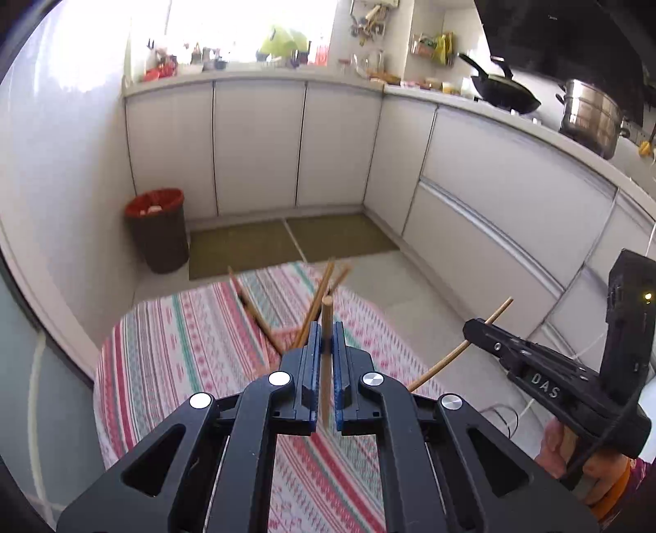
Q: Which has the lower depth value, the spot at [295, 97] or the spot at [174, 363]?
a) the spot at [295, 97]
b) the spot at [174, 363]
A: b
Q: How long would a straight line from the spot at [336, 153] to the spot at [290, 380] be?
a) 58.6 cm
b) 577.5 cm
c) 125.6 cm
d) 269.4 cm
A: c
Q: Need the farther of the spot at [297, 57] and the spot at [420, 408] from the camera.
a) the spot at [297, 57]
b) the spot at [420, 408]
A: a
